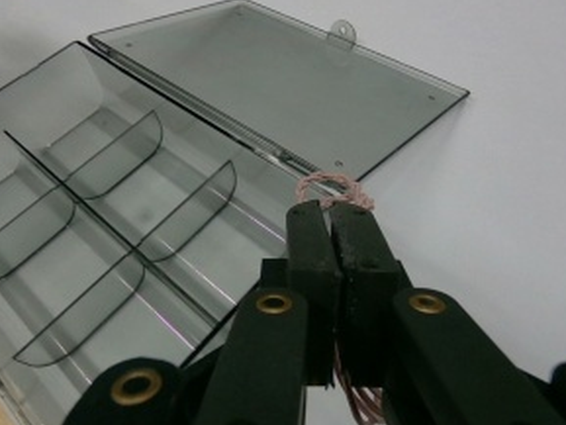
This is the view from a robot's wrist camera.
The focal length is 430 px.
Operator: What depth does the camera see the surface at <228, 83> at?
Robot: roughly 27.0 centimetres
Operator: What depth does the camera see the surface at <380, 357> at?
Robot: roughly 7.6 centimetres
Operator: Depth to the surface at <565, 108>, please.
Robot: roughly 22.8 centimetres
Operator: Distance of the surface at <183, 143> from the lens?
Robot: roughly 24.4 centimetres
